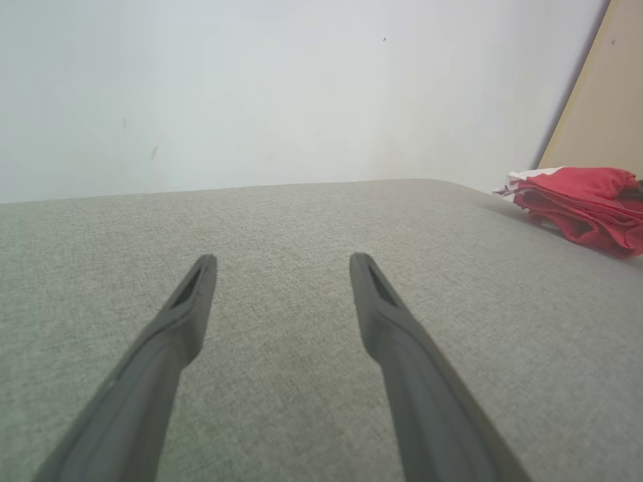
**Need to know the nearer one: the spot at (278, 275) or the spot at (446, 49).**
spot at (278, 275)

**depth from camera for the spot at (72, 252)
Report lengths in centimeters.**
14.9

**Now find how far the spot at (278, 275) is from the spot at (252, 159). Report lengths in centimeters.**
39.5

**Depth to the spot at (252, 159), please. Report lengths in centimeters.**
53.1

